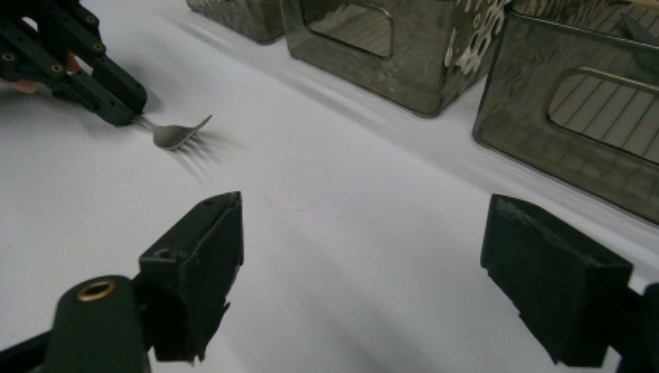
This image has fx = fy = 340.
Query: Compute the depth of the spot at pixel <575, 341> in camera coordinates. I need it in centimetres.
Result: around 6.7cm
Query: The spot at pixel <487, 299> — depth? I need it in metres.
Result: around 0.142m
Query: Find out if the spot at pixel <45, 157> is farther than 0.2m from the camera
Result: yes
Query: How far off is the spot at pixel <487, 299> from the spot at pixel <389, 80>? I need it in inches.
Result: around 5.8in
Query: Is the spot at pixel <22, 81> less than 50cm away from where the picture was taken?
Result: yes
